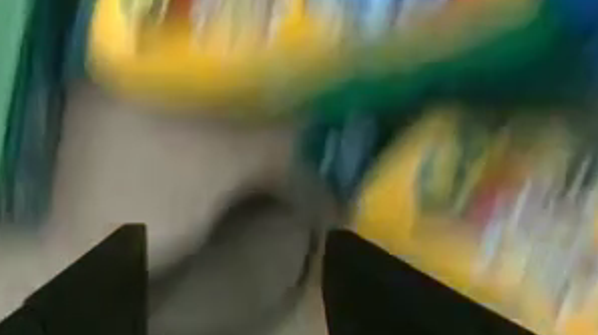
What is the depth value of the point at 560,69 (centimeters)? 10.9 cm
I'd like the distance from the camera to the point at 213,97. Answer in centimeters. 13.0 cm
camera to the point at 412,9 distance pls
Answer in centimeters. 11.6 cm
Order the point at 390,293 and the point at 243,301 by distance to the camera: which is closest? the point at 390,293
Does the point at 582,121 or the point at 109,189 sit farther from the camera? the point at 109,189
